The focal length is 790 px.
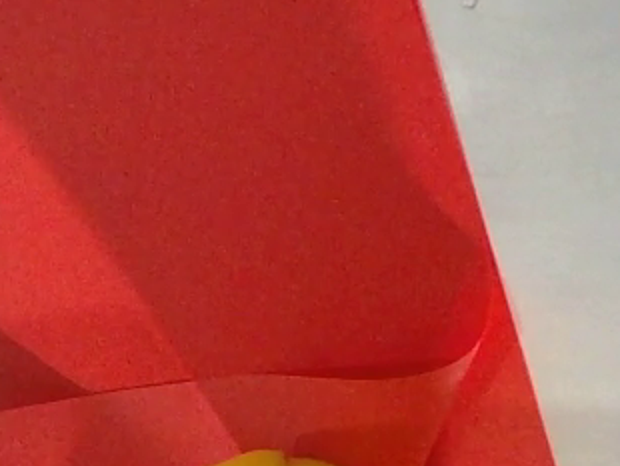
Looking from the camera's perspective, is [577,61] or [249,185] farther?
[249,185]

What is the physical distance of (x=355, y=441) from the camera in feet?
0.284

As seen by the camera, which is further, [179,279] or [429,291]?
[179,279]

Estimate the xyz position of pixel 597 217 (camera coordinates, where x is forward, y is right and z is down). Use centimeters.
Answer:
(6.7, 2.4, -0.1)

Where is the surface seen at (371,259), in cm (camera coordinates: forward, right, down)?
(8.1, 0.6, 0.3)

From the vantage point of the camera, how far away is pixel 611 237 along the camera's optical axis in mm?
67

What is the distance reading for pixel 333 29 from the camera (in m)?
0.077

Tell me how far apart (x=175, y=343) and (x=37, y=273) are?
0.096ft

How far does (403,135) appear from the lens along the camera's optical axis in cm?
7.5

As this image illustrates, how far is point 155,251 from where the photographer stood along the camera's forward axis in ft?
0.329

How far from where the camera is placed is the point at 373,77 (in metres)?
0.076

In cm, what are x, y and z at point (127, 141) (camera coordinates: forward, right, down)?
(9.9, -2.3, -1.2)

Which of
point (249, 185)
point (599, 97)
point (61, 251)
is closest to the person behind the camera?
point (599, 97)

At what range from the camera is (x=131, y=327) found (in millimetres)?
107

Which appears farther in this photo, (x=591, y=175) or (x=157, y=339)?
(x=157, y=339)

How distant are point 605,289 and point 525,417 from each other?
0.59 inches

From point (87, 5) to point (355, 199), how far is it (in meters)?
0.045

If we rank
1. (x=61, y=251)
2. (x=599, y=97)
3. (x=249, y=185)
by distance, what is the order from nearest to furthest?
1. (x=599, y=97)
2. (x=249, y=185)
3. (x=61, y=251)

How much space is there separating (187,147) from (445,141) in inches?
1.32

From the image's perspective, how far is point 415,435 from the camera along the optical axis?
8.2 centimetres

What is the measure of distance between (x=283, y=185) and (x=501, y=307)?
27 mm

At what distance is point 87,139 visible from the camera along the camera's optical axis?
0.103m

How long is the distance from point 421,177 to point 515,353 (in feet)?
0.060
